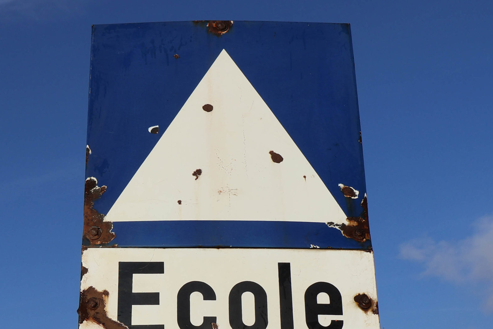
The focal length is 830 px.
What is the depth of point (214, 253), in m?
1.692
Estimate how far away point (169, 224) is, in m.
1.711
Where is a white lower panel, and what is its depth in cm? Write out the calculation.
Location: (228, 301)
Edge pixels: (92, 303), (376, 298)
Size in pixels = sqrt((376 - 92)^2 + (303 - 298)^2) = 284 px
Real size: about 57.0 cm
Depth = focal length * real size / size in pixels = 830 * 57.0 / 284 = 166.6 cm
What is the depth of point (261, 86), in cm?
182.8
